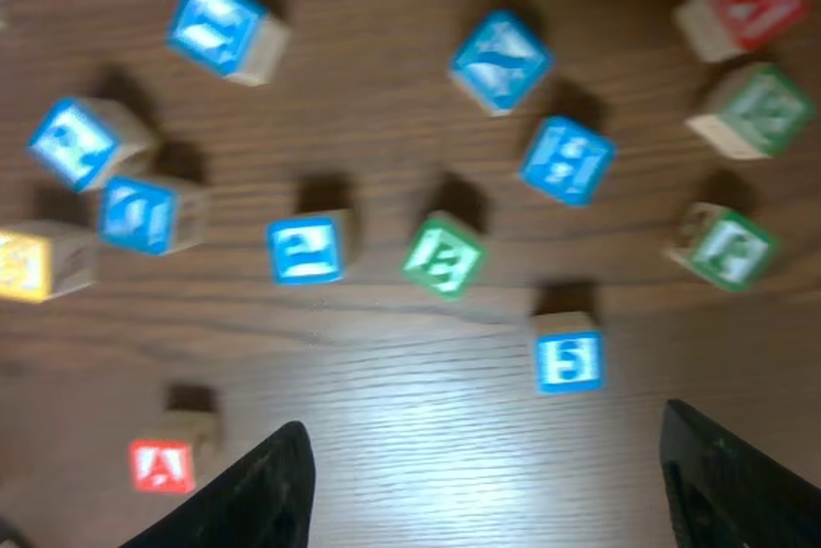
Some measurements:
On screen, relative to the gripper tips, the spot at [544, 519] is lower.
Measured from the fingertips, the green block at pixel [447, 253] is 13.7 centimetres away.
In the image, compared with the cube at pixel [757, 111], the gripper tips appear lower.
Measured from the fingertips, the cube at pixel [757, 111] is 19.7 centimetres away.
